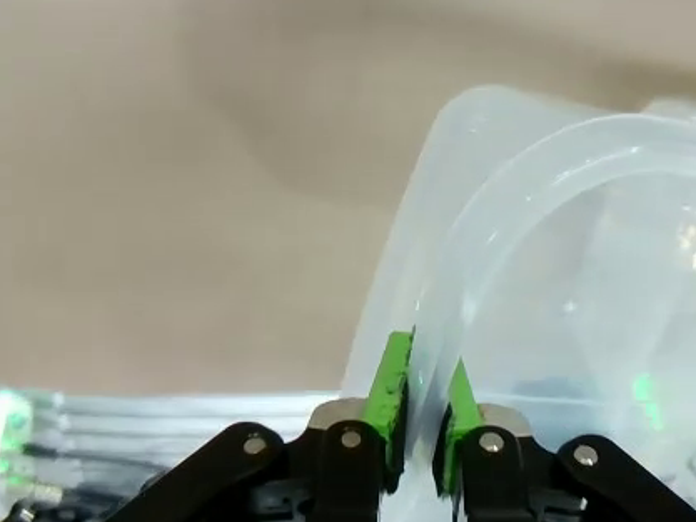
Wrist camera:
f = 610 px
[INFO] the surface at 79,279 ↔ the surface at 172,369 distance: 8 centimetres
[INFO] d(the surface at 77,200, the surface at 151,462): 40 centimetres
[INFO] distance from the surface at 282,230 to the surface at 408,10: 13 centimetres
[INFO] farther of the surface at 151,462 and the surface at 77,200: The surface at 151,462
[INFO] viewer distance to the surface at 172,369: 37 centimetres
[INFO] sensor-to-surface at 408,10 distance: 27 centimetres
[INFO] depth of the surface at 282,230: 33 centimetres
[INFO] range to the surface at 414,195: 33 centimetres
